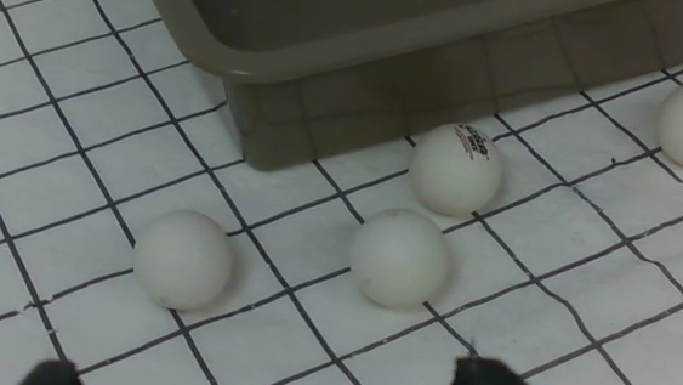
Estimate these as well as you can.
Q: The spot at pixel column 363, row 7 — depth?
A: 60.1 cm
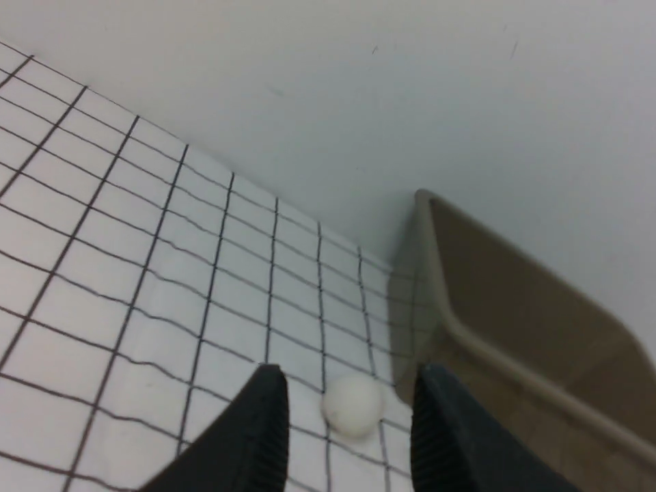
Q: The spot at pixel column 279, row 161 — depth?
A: 58.7 cm
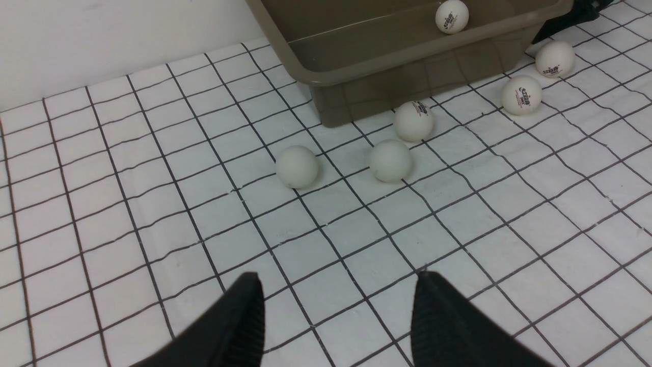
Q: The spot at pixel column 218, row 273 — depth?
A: 38.4 cm
